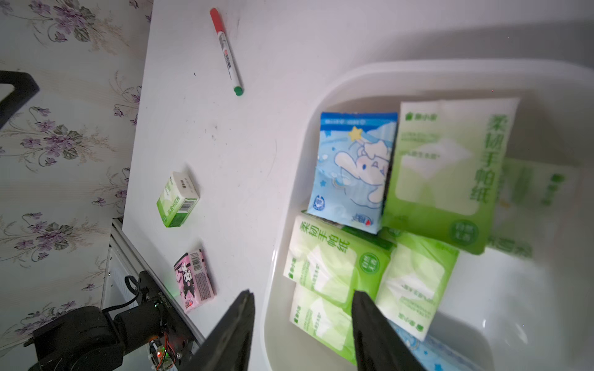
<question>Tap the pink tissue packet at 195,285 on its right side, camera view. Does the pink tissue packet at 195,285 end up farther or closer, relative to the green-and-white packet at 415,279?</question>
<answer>farther</answer>
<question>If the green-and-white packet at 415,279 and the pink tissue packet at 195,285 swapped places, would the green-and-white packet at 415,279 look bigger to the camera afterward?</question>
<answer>no</answer>
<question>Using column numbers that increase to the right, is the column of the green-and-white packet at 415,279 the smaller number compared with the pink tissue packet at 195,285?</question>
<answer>no</answer>
